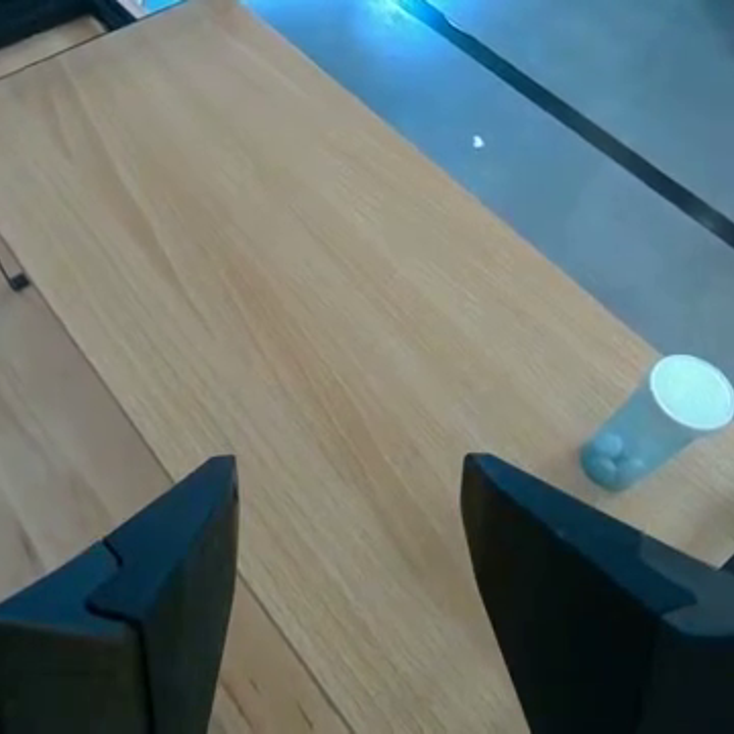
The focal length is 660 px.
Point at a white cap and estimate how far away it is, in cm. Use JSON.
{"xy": [690, 388], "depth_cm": 20.4}
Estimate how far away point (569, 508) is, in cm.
8.3
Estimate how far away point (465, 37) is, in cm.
196.4
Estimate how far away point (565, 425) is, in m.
0.265
